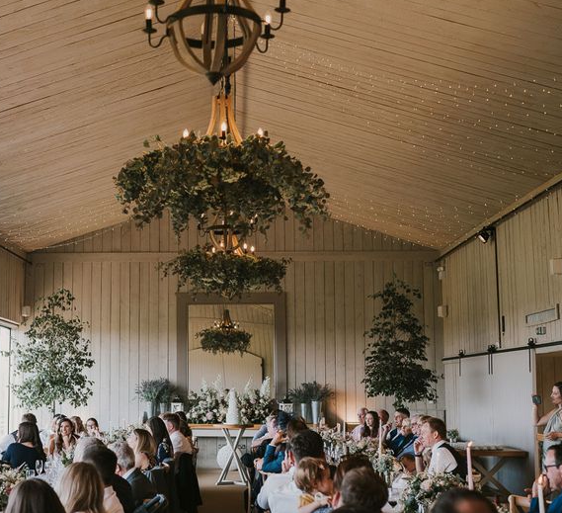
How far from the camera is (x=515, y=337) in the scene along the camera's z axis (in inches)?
477

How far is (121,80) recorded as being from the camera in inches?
385

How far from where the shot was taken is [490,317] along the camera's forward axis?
43.8 ft

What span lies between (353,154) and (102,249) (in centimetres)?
680

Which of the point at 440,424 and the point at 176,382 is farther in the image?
the point at 176,382

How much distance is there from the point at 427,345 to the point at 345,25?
936cm

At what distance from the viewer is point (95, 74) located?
365 inches

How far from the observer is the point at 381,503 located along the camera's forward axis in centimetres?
377

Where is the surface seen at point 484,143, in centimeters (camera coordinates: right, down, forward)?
(234, -129, 991)

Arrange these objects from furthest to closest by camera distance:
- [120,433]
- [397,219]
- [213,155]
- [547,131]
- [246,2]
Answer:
[397,219]
[120,433]
[547,131]
[213,155]
[246,2]

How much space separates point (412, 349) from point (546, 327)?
3.84m

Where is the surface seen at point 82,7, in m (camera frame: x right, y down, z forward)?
(-1.76, -2.21, 7.72)

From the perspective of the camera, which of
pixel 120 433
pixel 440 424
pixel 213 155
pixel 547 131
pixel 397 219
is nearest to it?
pixel 213 155

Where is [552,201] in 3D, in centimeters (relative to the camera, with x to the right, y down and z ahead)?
(336, -68, 1066)

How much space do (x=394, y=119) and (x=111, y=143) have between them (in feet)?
13.1

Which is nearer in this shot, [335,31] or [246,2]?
[246,2]

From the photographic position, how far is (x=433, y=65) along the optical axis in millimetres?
8293

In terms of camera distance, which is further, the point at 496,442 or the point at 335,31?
the point at 496,442

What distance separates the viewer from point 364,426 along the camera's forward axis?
12403 millimetres

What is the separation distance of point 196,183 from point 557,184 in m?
6.35

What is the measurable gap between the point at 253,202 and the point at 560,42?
3.22 metres

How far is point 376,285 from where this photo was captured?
17.0 meters

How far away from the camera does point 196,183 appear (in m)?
5.35
